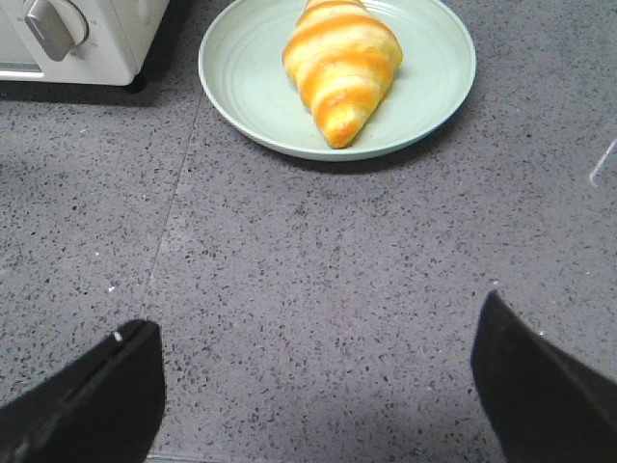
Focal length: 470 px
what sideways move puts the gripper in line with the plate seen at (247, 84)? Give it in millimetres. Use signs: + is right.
-49

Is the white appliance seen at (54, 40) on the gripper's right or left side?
left

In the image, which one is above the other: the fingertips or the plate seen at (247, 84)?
the plate seen at (247, 84)

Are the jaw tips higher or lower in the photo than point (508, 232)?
lower

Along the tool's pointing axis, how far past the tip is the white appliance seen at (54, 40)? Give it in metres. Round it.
0.21

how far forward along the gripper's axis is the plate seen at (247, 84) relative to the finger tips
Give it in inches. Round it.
11

